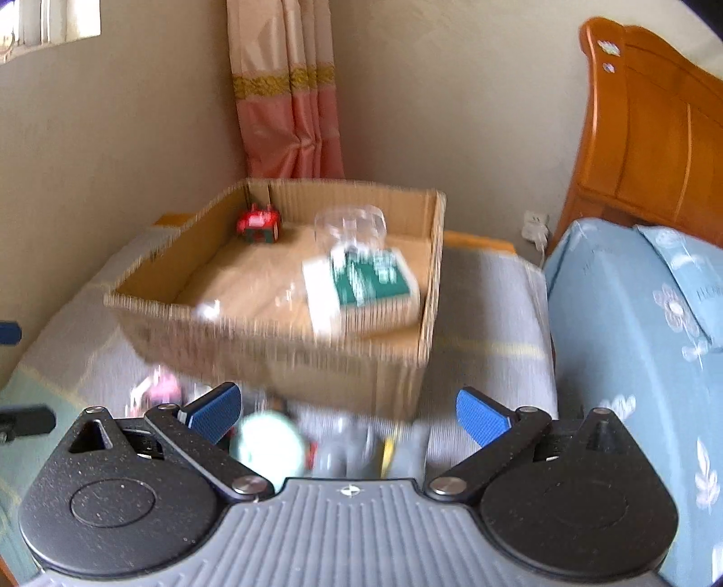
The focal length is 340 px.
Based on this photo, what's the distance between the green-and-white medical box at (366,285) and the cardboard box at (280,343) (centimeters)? Approx. 8.7 centimeters.
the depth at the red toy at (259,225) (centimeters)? Approx. 36.7 centimeters.
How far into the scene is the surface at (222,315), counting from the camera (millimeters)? Approx. 295 millimeters.
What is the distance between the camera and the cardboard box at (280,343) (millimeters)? Approx. 194 millimeters.
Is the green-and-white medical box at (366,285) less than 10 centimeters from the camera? No.
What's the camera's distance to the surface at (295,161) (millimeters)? Approx. 733 millimeters.
